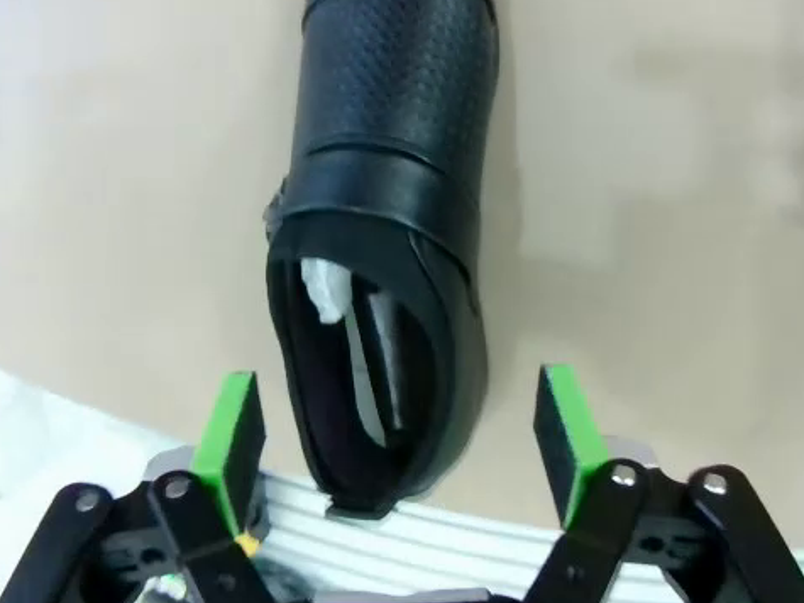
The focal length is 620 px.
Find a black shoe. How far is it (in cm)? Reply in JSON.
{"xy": [391, 138], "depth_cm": 20.3}
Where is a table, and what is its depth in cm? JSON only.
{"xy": [730, 138], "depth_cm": 22.4}
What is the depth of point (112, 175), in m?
0.35
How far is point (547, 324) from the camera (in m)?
0.27
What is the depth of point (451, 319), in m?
0.20
